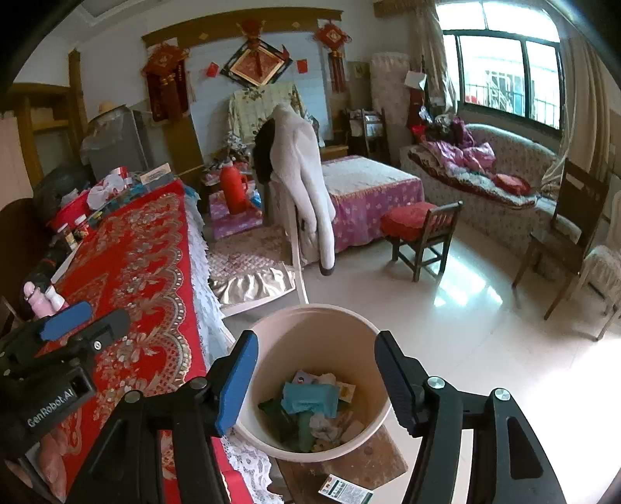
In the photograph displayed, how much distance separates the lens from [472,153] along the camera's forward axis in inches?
66.16

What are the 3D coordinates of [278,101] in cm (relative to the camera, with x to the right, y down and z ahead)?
(-40.2, -203.6, 224.2)

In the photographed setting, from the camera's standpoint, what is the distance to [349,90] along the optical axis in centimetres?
255.6

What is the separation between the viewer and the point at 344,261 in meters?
1.588

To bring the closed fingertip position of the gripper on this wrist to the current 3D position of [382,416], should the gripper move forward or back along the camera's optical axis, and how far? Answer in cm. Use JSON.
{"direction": "forward", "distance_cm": 12.5}

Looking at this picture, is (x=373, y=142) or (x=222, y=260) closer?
(x=222, y=260)

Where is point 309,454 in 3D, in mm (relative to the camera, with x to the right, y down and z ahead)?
(-3, 218, 231)

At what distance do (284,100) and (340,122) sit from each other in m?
0.909

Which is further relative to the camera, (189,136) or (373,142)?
(373,142)

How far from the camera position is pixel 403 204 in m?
1.615

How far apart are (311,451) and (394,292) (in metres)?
1.091

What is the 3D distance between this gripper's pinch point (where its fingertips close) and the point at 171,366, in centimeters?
28.1

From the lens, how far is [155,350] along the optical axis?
1.030ft

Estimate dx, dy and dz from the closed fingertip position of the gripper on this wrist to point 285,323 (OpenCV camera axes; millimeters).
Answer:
(-48, 49, 292)

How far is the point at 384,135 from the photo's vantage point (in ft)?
8.907

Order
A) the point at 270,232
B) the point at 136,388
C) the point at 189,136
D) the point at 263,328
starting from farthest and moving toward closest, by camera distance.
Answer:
the point at 189,136, the point at 270,232, the point at 263,328, the point at 136,388

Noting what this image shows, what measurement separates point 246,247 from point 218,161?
195.8 centimetres

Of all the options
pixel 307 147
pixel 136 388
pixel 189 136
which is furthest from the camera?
pixel 189 136

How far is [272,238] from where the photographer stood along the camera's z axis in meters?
1.051

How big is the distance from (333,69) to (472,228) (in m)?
2.591

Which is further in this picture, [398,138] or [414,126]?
[398,138]

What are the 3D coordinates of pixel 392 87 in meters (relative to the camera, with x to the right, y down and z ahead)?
(1.048, -2.451, 2.267)

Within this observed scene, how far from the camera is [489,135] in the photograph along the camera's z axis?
1657 mm

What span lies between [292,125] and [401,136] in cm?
273.5

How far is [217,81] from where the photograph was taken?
6.167ft

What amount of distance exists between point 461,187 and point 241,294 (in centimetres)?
192.5

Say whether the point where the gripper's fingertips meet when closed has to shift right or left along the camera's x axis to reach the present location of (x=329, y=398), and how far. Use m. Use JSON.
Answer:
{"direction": "right", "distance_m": 0.033}
